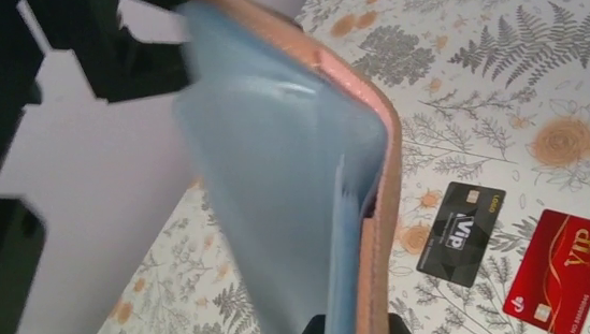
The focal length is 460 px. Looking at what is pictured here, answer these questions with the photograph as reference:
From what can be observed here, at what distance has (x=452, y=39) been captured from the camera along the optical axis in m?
0.482

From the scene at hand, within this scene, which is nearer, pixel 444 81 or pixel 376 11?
pixel 444 81

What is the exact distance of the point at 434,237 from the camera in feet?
1.257

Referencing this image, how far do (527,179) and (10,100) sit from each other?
1.124 ft

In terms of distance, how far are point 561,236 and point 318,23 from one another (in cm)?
47.7

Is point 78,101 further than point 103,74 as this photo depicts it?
Yes

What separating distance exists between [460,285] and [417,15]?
1.101 feet

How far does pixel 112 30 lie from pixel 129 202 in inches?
22.84

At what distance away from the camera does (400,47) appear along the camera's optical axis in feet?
1.748

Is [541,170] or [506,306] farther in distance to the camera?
[541,170]

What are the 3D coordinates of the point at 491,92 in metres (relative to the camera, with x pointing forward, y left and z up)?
(0.415, -0.185, 0.070)

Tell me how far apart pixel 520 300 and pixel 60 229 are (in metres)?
0.575

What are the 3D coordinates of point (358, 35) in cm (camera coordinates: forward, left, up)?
(60.0, -8.4, 17.1)

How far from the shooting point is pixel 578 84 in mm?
360

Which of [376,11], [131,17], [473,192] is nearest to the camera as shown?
[473,192]

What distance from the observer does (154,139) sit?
0.689m

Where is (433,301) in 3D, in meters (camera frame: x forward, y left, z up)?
(0.356, -0.111, -0.108)

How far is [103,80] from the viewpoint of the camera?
15.8 cm

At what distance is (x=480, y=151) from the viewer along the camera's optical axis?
39.2cm

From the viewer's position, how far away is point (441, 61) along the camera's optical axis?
479 mm

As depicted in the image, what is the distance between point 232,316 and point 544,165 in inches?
13.60

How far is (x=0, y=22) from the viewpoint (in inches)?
4.85

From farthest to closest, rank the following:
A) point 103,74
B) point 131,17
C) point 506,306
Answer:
point 131,17
point 506,306
point 103,74
